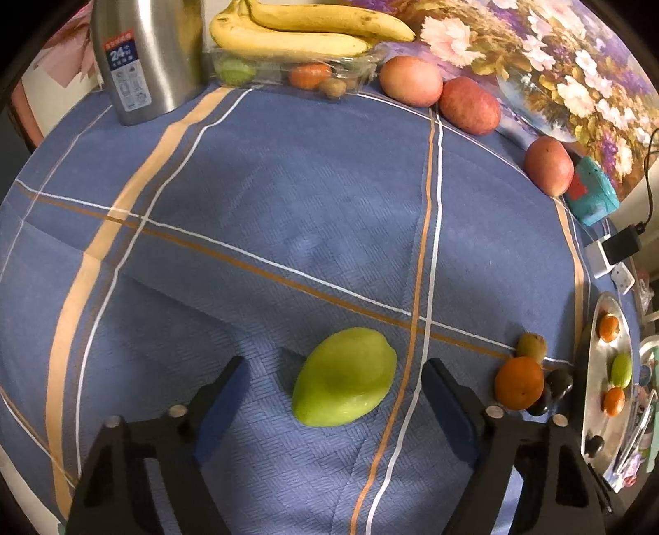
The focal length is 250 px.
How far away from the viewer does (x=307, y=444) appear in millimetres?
115

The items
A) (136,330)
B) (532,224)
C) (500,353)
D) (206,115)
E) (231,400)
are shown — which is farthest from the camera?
(532,224)

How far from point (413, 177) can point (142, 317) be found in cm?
21.6

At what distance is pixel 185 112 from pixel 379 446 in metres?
0.32

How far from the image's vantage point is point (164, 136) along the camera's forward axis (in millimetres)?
161

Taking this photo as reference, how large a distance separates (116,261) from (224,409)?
0.436 feet

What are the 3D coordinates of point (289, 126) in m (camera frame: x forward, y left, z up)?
(0.180, 0.038, 0.138)

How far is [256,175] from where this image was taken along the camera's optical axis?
159 mm

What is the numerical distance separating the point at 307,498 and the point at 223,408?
0.266 feet

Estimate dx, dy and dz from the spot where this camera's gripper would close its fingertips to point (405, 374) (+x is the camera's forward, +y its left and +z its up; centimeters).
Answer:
(0.4, -4.1, -1.4)

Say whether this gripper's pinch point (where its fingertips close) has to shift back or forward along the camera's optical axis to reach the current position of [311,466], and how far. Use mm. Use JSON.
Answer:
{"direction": "back", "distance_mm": 20}

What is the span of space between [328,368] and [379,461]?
2.83 inches

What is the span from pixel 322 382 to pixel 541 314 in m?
0.20

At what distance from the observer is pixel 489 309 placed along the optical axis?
0.16 meters

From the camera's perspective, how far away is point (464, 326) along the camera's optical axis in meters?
0.15

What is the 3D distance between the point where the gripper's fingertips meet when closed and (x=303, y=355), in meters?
0.02

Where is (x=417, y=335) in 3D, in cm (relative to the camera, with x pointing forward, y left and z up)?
(14.3, -5.0, -2.7)

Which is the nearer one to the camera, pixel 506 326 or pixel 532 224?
pixel 506 326

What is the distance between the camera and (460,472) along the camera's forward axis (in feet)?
0.39

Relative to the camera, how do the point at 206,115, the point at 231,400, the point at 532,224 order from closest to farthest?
the point at 231,400, the point at 206,115, the point at 532,224

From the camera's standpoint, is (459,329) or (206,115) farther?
(206,115)

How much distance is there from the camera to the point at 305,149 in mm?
173

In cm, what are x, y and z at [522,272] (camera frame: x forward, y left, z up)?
(17.4, -16.2, 1.5)

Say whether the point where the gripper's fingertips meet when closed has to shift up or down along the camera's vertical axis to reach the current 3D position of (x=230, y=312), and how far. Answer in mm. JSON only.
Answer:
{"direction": "up", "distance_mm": 22}

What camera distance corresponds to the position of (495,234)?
180 mm

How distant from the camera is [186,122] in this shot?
0.557 ft

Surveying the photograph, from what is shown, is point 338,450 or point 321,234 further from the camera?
point 321,234
